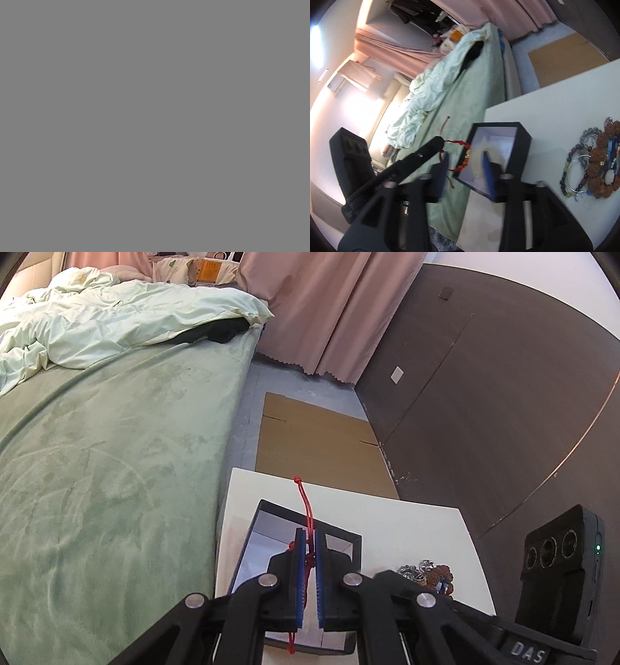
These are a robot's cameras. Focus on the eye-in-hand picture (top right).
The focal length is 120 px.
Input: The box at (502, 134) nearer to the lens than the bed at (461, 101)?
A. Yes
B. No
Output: A.
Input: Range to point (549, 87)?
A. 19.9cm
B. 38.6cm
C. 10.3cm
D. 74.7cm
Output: A.
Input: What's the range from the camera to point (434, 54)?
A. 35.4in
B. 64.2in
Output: B.
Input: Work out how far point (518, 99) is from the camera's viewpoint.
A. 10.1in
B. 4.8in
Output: A.
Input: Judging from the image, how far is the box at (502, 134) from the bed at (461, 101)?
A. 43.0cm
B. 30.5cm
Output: B.
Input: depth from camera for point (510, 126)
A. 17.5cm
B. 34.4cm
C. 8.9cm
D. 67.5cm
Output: A.
